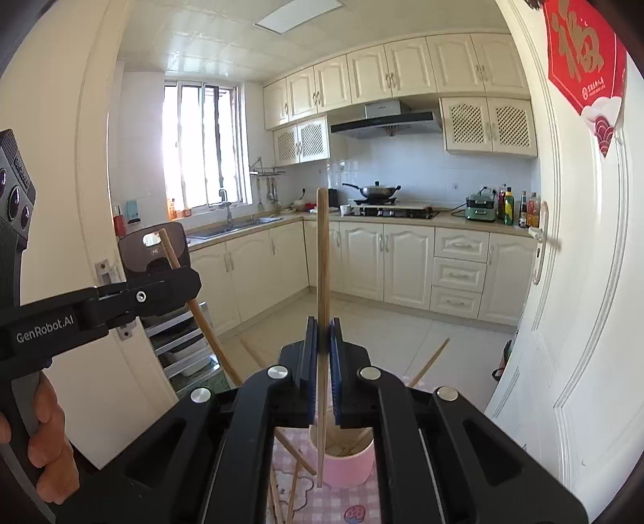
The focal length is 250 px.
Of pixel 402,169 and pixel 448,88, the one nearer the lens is pixel 448,88.
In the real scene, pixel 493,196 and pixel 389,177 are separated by 1.0m, point to point.
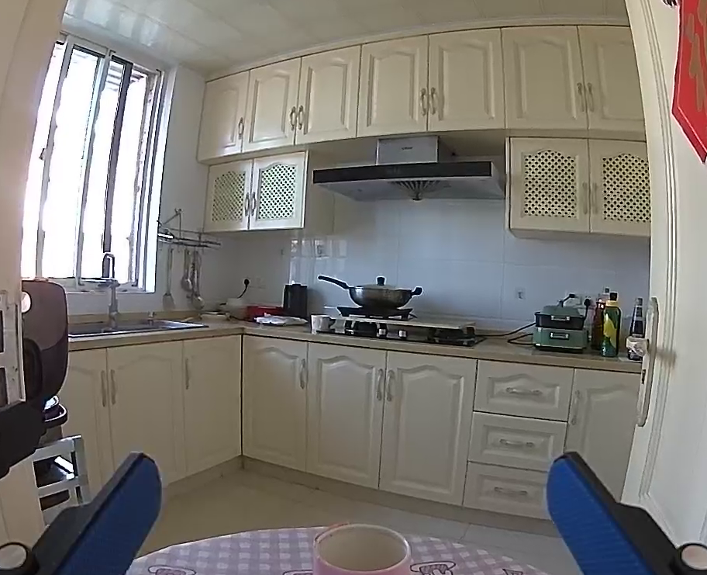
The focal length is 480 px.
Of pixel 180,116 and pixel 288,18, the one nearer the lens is pixel 288,18.
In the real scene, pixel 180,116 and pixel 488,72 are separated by 1.8m, point to point.
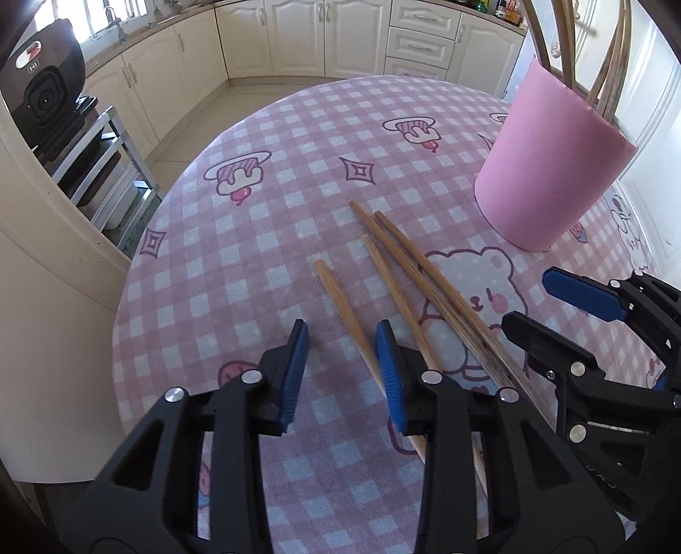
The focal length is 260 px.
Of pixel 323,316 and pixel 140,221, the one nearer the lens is pixel 323,316.
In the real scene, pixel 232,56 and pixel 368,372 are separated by 2.2m, point to point.
